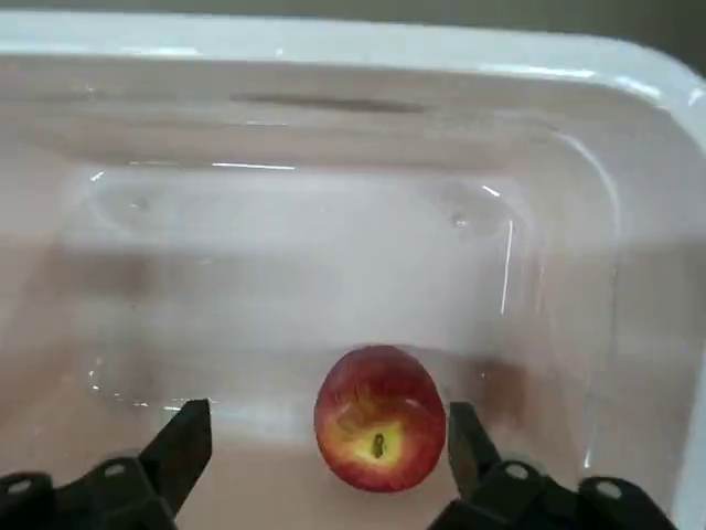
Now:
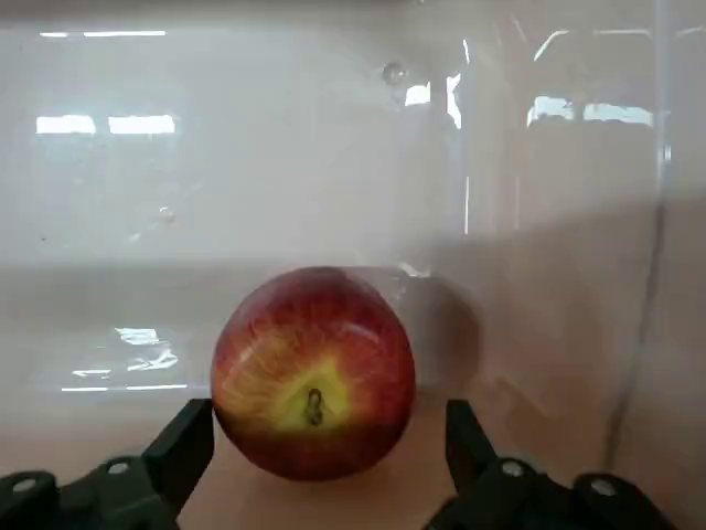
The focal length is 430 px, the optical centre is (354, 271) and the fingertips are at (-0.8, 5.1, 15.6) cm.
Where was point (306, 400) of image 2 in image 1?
[373, 440]
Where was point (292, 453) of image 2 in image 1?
[362, 473]
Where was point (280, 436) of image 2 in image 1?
[356, 463]
